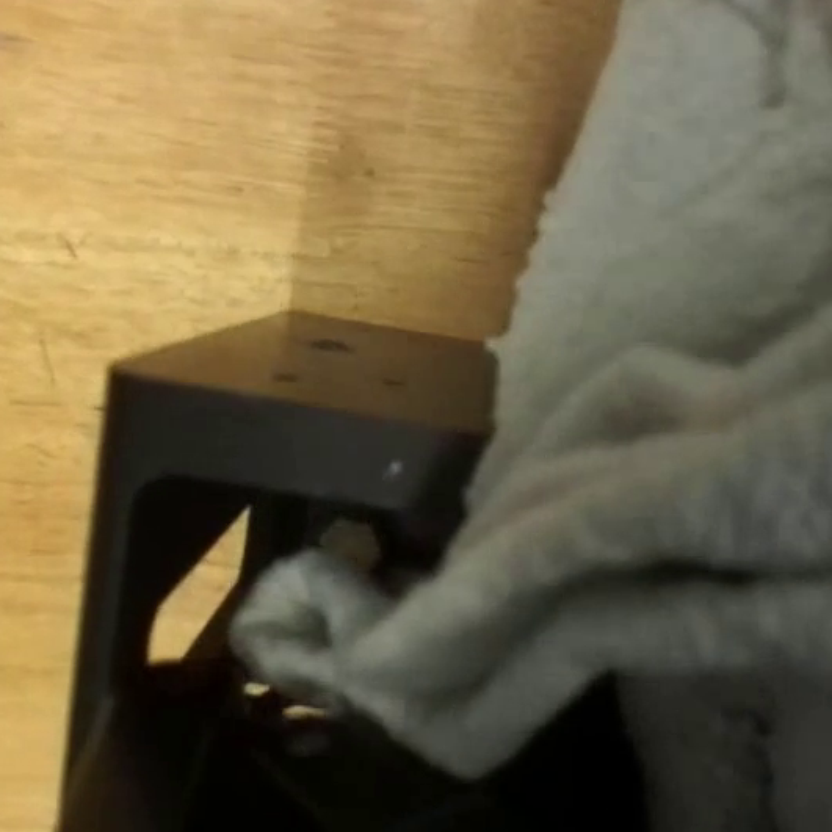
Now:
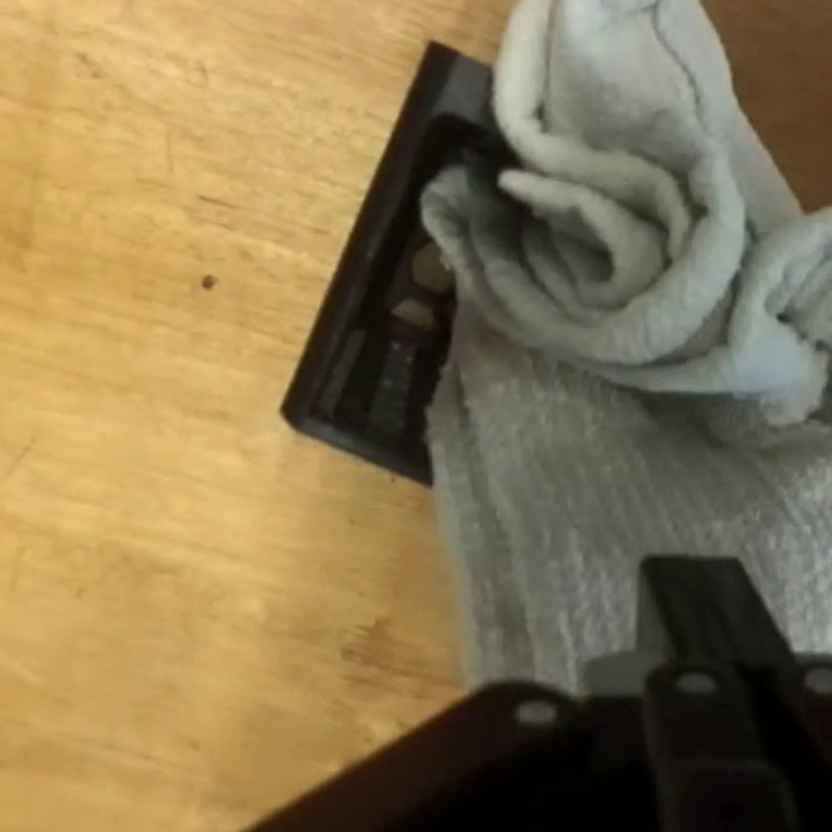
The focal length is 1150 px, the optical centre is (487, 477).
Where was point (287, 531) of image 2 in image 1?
hidden
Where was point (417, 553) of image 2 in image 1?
hidden
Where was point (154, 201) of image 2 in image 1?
[40, 425]
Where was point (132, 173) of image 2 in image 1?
[5, 395]
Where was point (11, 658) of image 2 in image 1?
out of view
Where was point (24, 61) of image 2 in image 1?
out of view
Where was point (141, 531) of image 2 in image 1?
out of view
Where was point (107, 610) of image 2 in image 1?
out of view
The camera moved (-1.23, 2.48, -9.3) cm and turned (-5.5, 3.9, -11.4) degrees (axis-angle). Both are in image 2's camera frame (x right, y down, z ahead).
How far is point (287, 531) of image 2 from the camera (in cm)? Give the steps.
In image 1: hidden, so can't triangulate
Estimated depth ≈ 37.2 cm
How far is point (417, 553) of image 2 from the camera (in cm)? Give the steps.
In image 1: hidden, so can't triangulate
Estimated depth ≈ 37.6 cm
